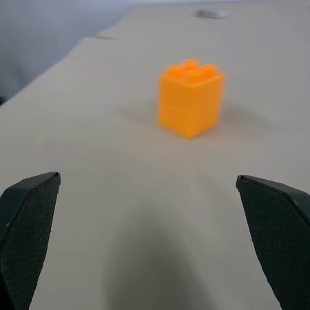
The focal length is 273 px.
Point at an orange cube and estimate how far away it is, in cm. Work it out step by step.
Pixel: (191, 100)
Endpoints: (184, 137), (194, 60)
Apparent span = √((194 - 184)² + (137 - 60)²) = 78 px
Actual span ≈ 5.6 cm
Distance = focal length · actual span / apparent span = 273 · 5.6 / 78 = 19.6 cm
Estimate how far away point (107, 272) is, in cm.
11.4
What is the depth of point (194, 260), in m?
0.117
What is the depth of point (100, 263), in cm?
11.7
